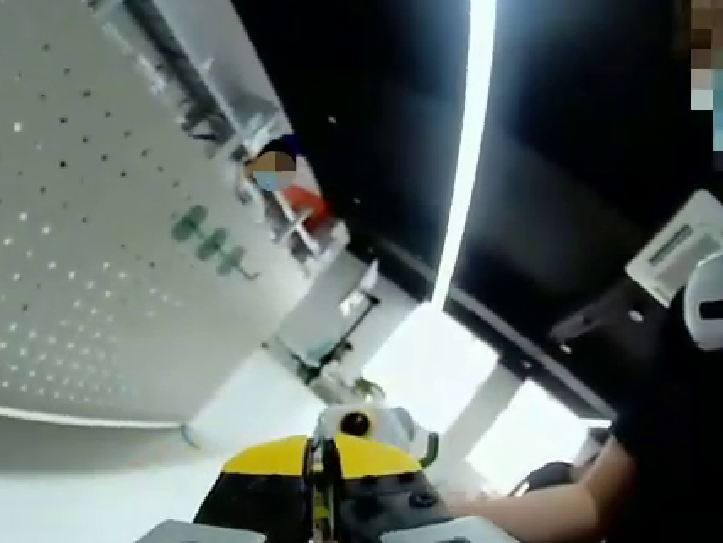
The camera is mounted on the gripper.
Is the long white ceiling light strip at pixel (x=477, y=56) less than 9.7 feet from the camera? Yes
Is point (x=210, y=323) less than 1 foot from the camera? No
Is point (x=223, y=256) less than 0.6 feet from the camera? No
